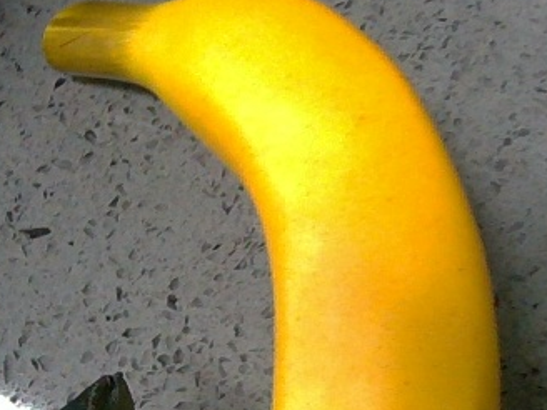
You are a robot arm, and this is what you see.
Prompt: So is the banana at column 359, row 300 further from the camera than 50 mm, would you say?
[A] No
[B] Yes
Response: [B]

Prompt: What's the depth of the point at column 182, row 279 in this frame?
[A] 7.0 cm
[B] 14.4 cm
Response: [B]

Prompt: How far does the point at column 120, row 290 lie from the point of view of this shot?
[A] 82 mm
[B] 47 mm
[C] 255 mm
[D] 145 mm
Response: [D]

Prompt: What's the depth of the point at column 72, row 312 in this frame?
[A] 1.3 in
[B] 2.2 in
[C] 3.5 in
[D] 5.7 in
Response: [D]

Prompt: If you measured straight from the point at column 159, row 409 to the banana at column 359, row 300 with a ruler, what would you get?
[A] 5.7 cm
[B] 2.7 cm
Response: [A]

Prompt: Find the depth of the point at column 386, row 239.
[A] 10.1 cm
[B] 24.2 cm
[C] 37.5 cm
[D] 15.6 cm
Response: [A]

